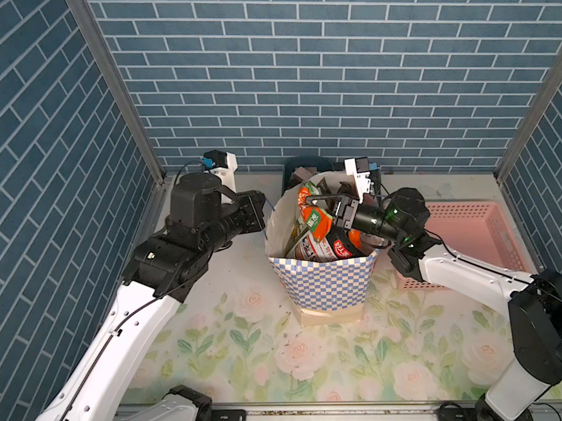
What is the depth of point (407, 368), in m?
0.837
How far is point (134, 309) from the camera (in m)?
0.427
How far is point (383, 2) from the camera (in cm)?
85.0
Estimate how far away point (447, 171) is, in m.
1.285
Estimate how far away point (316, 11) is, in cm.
86.5
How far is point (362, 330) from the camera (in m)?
0.892
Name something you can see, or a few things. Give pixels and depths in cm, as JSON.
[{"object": "teal plastic bin", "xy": [306, 161], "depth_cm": 120.9}]
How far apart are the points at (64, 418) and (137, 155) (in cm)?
91.6
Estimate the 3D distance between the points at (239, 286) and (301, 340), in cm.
22.4
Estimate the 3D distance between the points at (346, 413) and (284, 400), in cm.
13.9
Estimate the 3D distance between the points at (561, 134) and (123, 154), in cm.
124.7
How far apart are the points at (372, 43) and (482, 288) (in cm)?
67.4
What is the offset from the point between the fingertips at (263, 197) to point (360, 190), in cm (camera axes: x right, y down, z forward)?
18.7, -1.4, 0.8
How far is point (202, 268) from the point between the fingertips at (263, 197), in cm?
22.9
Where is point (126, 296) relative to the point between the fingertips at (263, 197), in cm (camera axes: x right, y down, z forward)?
-12.9, 12.5, -25.6
